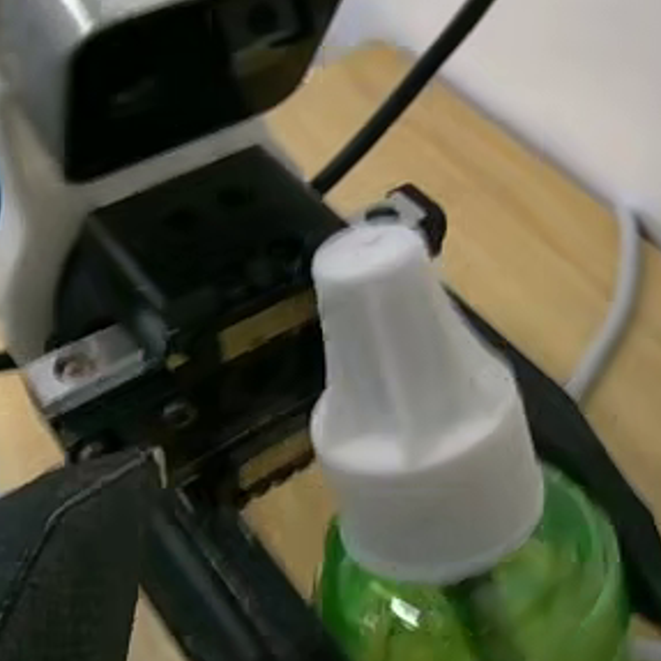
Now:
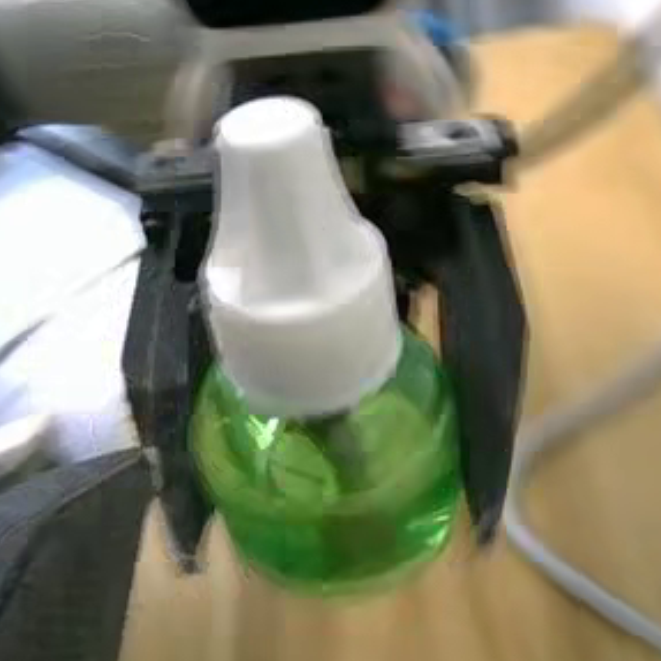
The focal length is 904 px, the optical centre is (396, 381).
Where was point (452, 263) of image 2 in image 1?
hidden
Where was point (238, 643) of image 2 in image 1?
out of view
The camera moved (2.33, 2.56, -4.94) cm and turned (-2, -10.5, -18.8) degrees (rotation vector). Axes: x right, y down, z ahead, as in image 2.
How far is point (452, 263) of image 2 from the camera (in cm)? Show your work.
In image 1: hidden, so can't triangulate
Depth by eye ≈ 18.0 cm
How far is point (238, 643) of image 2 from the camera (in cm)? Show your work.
In image 1: out of view, so can't triangulate
Depth by eye ≈ 31.9 cm
